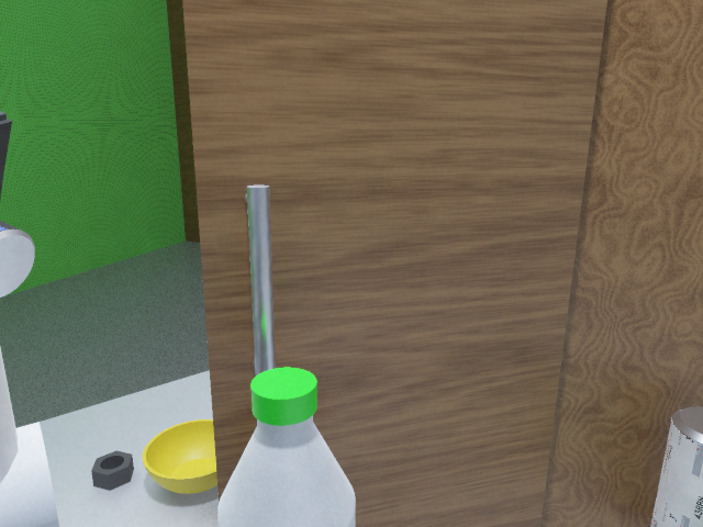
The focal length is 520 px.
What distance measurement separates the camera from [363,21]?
0.277 meters

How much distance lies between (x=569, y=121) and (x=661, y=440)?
264 mm

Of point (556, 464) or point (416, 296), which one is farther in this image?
point (556, 464)

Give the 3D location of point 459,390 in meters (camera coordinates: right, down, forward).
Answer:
(0.075, 0.088, 0.360)

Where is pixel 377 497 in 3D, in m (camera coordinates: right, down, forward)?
(0.018, 0.164, 0.363)

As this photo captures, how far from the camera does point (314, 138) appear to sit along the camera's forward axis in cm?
28.6

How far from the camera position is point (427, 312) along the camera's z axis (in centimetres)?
33.6

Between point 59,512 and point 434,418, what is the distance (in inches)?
13.39

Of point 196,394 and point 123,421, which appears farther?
point 196,394

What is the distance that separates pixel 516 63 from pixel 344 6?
0.110 meters

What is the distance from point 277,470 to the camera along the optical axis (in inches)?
9.04

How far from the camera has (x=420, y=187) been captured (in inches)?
12.26

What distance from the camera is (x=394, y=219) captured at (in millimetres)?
312

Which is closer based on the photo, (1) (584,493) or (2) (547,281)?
(2) (547,281)

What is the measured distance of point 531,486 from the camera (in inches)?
15.91

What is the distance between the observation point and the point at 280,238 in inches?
11.61

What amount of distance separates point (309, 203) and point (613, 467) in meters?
0.327

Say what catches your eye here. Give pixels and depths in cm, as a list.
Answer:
- bowl (183, 457): 51.1 cm
- nut (112, 470): 47.6 cm
